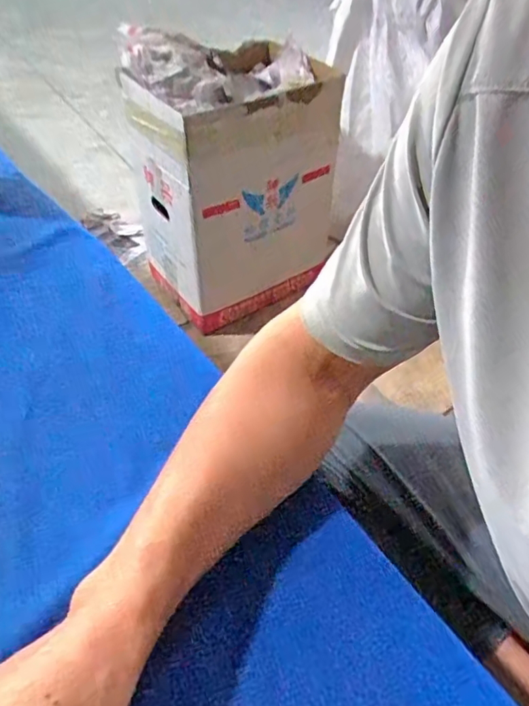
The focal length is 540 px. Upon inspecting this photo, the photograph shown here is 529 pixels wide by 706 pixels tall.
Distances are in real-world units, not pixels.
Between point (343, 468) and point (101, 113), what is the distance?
2.389 metres

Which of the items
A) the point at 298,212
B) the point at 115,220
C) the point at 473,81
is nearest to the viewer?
the point at 473,81

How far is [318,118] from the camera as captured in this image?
1.068m

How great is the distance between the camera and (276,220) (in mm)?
1225

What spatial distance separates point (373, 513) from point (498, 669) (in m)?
0.158

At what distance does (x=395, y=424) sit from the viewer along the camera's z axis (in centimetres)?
52.7

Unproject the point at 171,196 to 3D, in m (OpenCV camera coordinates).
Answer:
(-0.196, -0.330, 1.151)

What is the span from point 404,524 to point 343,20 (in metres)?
1.249

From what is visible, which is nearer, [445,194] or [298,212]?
[445,194]

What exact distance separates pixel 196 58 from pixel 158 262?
0.468 meters

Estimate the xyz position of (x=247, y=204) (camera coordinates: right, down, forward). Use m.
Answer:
(-0.035, -0.312, 1.142)

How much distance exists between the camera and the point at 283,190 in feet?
3.849

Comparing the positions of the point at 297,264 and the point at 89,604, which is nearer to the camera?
the point at 89,604

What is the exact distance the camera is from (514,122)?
0.236 metres

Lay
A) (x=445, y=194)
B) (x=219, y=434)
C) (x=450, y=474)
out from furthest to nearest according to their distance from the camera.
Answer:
(x=450, y=474) > (x=219, y=434) > (x=445, y=194)

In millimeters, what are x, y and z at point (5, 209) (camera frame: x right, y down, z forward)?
(-286, -159, 601)

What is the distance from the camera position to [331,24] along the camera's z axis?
1.342m

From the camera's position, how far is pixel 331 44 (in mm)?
1327

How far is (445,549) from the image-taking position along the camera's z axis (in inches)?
20.00

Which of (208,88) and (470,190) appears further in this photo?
(208,88)

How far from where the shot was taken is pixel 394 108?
1335 millimetres

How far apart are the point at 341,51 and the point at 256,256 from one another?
55.7 centimetres

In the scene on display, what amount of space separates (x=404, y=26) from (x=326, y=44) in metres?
0.188
